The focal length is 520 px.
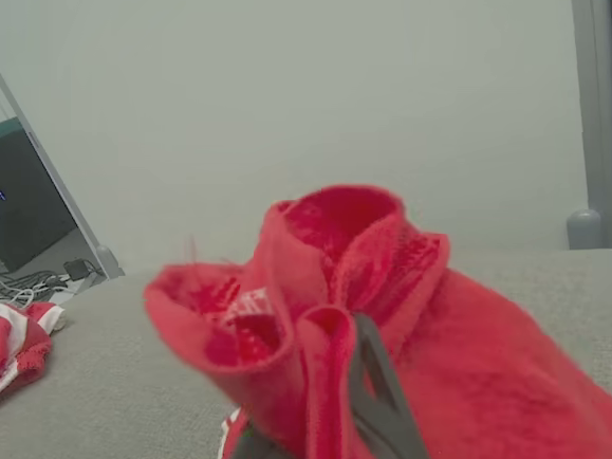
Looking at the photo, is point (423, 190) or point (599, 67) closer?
point (599, 67)

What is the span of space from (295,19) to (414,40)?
0.17 metres

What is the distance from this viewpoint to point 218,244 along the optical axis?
101.0 centimetres

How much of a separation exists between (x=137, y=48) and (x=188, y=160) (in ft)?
0.63

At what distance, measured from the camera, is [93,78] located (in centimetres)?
95.1

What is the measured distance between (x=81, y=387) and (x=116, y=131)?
2.286 ft

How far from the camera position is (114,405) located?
347 millimetres

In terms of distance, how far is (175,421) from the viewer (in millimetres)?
307

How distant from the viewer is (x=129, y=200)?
3.526ft

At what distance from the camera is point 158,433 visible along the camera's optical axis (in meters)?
0.30

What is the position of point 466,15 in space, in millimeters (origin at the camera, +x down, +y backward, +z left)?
(-241, -613, -181)

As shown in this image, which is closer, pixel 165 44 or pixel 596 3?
pixel 596 3

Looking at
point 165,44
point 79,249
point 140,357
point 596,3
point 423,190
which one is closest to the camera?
point 140,357

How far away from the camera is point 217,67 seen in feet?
2.67

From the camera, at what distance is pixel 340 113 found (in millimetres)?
752

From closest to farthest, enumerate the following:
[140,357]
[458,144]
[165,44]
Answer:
[140,357], [458,144], [165,44]

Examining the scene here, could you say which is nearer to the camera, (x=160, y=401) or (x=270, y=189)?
(x=160, y=401)

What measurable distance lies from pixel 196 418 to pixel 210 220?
709 mm

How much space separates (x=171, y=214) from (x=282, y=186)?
29.2cm

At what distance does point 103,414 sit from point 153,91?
0.67 metres

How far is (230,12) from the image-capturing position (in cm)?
75.6

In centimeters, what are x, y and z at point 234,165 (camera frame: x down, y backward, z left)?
(-10.5, -89.4, 12.2)

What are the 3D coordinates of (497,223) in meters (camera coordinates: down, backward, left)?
(-0.007, -0.716, -0.262)
